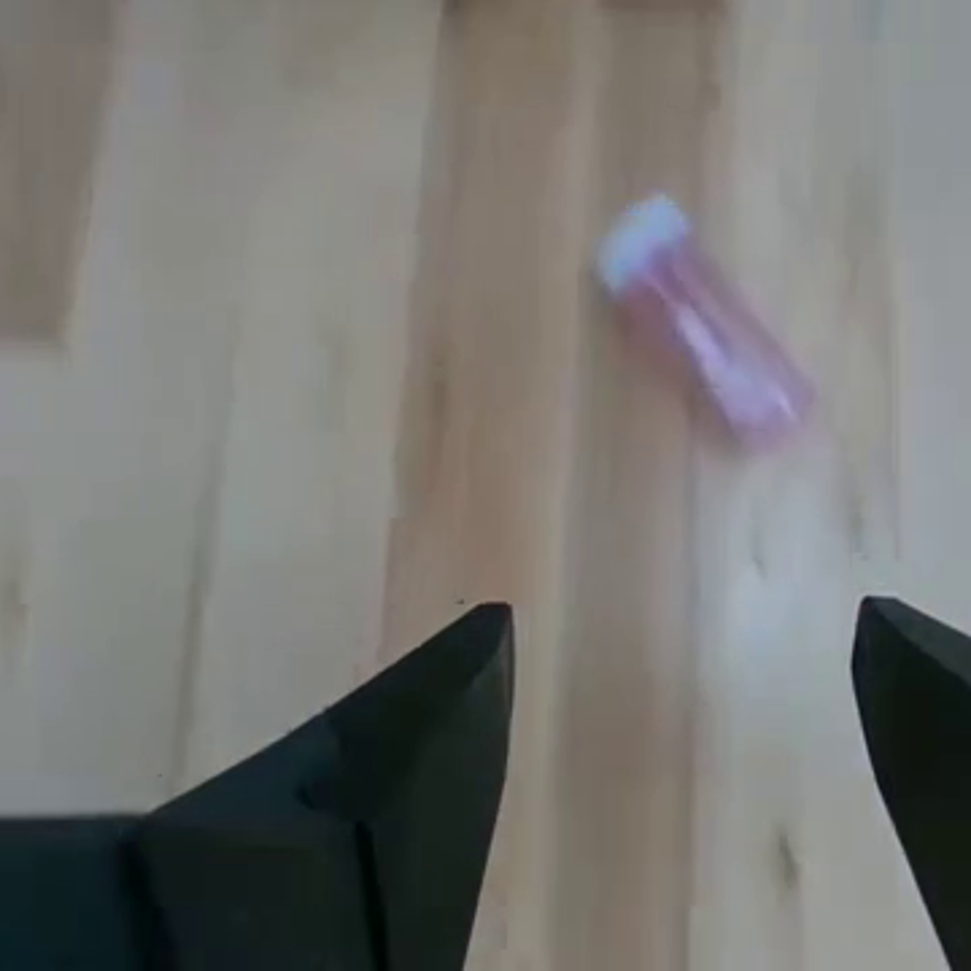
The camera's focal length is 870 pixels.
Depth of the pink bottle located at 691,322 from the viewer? I'd estimate 232mm.
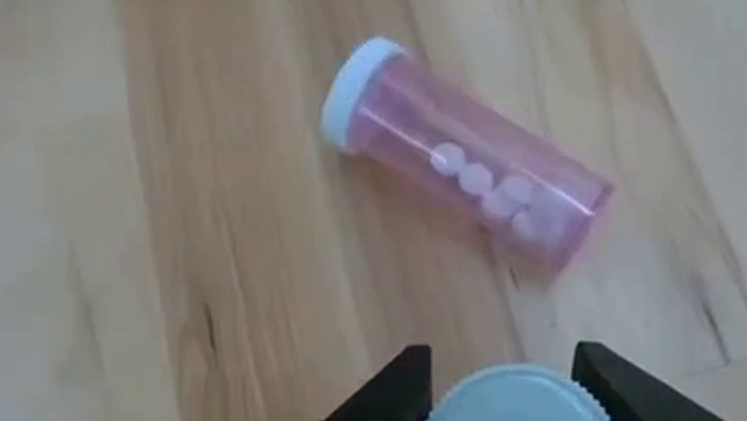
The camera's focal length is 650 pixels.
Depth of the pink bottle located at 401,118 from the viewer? I'd estimate 141mm.
